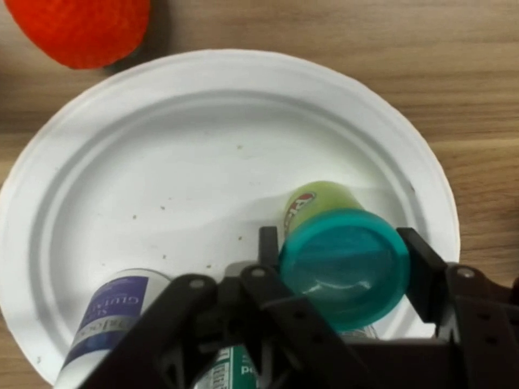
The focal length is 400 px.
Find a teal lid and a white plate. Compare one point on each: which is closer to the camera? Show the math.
Teal lid: at (344, 260), depth: about 15.6 cm
White plate: at (164, 166), depth: about 18.4 cm
Compare the depths: 15.6 < 18.4
Closer: teal lid
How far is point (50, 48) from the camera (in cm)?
13.0
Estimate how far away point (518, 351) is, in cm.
8.5
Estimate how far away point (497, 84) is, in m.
0.18
